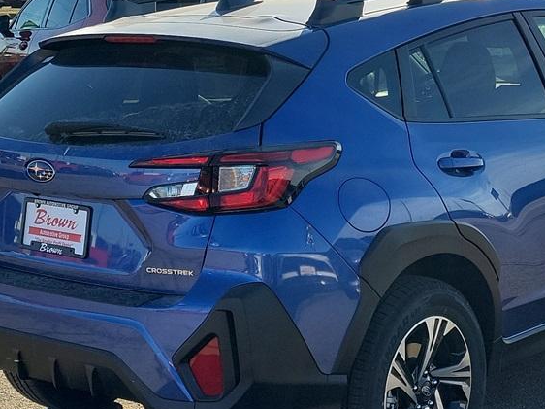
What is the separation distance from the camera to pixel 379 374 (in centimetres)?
377

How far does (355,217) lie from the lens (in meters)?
3.71

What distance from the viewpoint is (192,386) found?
3.57m

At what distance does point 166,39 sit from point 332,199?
0.86 meters

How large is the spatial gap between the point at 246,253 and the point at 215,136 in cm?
38

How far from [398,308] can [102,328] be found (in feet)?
3.06

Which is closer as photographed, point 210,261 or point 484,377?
point 210,261

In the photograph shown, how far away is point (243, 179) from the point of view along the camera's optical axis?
11.7 feet

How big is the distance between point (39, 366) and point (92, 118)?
0.82 metres

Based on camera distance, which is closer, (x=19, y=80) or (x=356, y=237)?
(x=356, y=237)

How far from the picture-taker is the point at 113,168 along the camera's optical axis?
369 cm

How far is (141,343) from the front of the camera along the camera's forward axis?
358 cm

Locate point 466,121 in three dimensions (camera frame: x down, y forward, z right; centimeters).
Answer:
(-30, 426, 70)

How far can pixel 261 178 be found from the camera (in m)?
3.58

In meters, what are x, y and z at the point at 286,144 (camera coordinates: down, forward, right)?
(-0.18, 3.64, 0.04)

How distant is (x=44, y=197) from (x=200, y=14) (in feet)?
3.40

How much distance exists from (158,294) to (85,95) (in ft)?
2.77

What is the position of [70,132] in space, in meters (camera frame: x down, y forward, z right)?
(-0.23, 3.92, -0.66)

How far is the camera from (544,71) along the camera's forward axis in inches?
185

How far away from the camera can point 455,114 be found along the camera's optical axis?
168 inches

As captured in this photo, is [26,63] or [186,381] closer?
[186,381]
